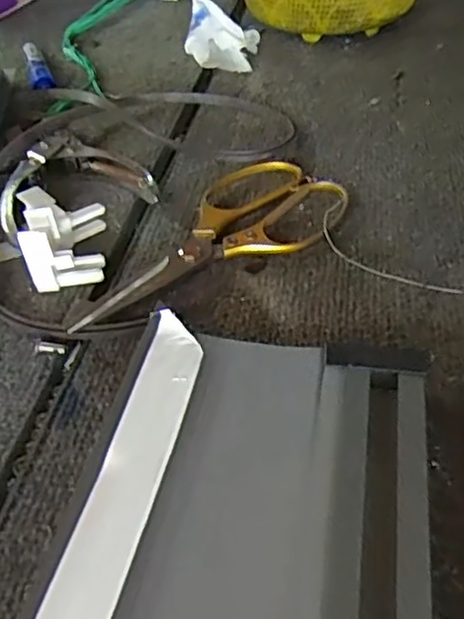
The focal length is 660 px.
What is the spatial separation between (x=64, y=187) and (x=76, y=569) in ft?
0.953

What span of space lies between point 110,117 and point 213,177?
12.6 cm

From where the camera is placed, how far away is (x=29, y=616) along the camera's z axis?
22.4cm

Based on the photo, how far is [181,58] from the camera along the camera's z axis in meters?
0.618

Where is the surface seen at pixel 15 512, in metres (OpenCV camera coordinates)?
(-0.090, 0.084, 0.282)

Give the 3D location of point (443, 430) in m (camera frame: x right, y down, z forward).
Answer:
(0.095, 0.054, 0.307)

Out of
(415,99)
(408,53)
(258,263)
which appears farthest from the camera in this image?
(408,53)

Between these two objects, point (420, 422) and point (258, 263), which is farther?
point (258, 263)

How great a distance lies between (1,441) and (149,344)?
0.081 metres

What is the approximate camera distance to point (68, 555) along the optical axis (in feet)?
0.773

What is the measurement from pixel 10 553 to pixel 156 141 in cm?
31.7

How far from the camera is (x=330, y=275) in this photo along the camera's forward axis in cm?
38.3

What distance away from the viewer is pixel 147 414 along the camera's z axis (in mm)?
280

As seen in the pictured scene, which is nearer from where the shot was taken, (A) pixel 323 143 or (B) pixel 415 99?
(A) pixel 323 143

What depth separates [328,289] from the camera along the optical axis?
374 millimetres

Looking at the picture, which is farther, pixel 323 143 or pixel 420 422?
pixel 323 143

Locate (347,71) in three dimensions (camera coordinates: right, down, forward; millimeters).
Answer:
(104, -215, 584)

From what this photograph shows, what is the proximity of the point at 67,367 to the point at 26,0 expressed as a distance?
0.623 meters

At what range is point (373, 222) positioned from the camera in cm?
41.8

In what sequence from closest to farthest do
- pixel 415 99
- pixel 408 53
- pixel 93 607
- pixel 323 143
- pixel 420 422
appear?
1. pixel 93 607
2. pixel 420 422
3. pixel 323 143
4. pixel 415 99
5. pixel 408 53

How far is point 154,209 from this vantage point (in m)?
0.436

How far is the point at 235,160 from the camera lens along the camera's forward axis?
46.7cm

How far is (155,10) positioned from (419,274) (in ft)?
1.728
